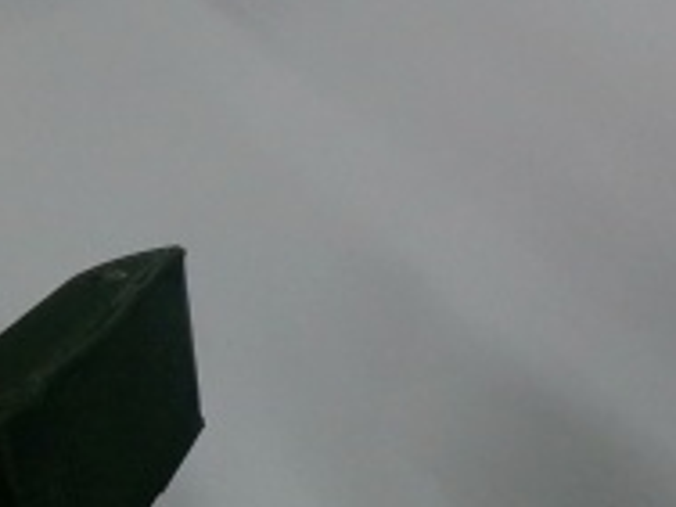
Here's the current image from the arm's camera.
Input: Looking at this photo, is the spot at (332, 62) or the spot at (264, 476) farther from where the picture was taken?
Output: the spot at (332, 62)
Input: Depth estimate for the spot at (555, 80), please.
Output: 7.4 inches
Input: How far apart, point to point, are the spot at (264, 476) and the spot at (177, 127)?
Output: 3.6 inches
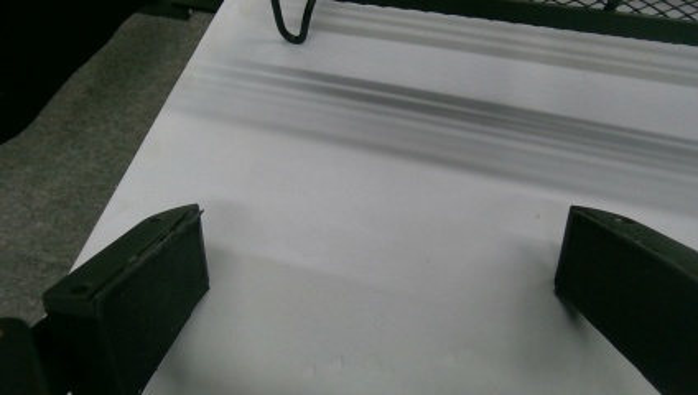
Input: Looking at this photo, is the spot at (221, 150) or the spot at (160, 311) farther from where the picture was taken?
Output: the spot at (221, 150)
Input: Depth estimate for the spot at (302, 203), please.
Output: 4.2 inches
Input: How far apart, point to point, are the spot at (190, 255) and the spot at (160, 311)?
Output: 0.5 inches
